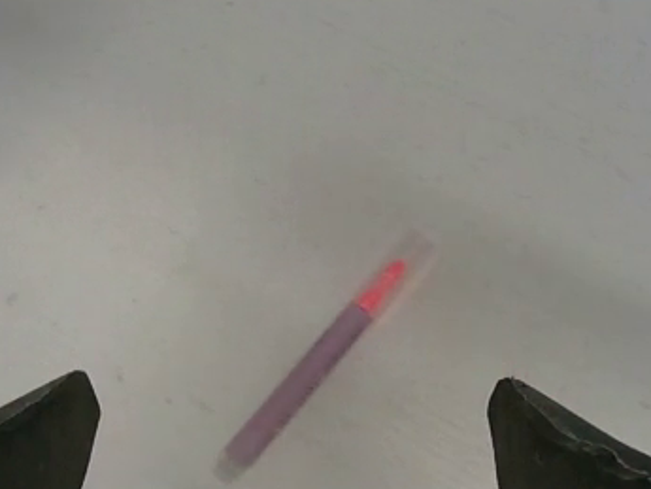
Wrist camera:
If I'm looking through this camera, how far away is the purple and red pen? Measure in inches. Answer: 12.0
